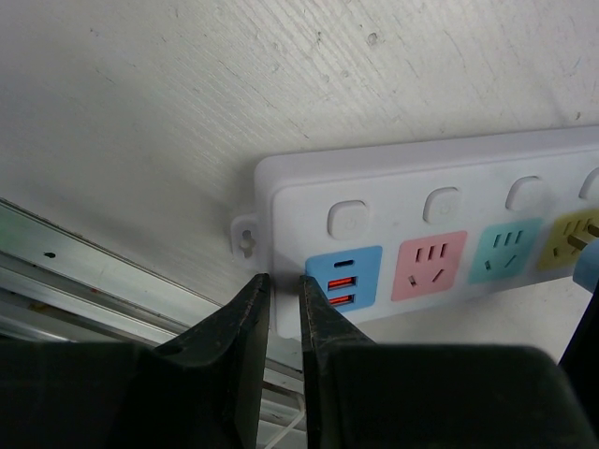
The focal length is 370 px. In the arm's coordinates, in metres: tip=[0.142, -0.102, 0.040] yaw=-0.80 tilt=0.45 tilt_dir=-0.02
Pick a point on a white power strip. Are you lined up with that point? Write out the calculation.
White power strip: at (410, 226)
Spot straight below the gripper: (279, 269)
Offset right in the image ≈ 0.053 m
Offset up in the image ≈ 0.014 m
Image right, in the arm's axes = (cos(yaw), sin(yaw)) = (cos(-0.80), sin(-0.80)) = (0.697, -0.717)
Image up, in the arm's axes = (-sin(yaw), cos(yaw)) = (0.717, 0.697)
Move = offset right · image right + offset up · image up = 0.053 · (0.697, -0.717) + 0.014 · (0.717, 0.697) = (0.047, -0.028) m
New position = tip + move = (0.142, -0.102) + (0.047, -0.028) = (0.189, -0.130) m
Distance to move = √(0.047² + (-0.028)²) = 0.055 m
Lined up (within 0.02 m)? 0.055 ≥ 0.02, so no
